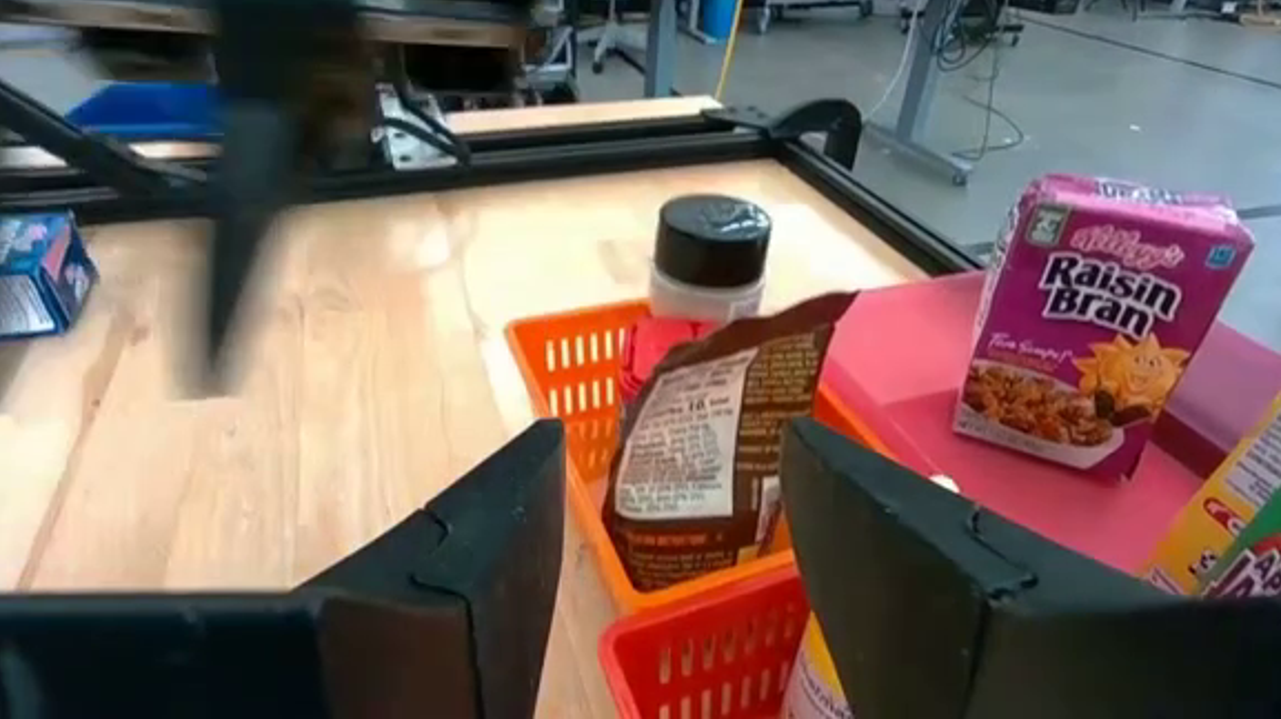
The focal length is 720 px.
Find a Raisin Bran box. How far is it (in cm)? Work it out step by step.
Location: (1097, 320)
Opposite edges: (1060, 462), (1141, 188)
Size in the image = sqrt((1141 - 1060)**2 + (462 - 188)**2) = 286 px
Real size ~ 12.3 cm
Distance = focal length * real size / size in the image = 720 * 12.3 / 286 = 31.0 cm
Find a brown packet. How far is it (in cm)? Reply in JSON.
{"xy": [713, 453], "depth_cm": 23.0}
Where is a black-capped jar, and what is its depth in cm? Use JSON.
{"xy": [709, 254], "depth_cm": 26.7}
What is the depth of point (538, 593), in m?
0.084
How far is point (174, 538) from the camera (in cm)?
28.5
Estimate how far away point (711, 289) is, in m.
0.274
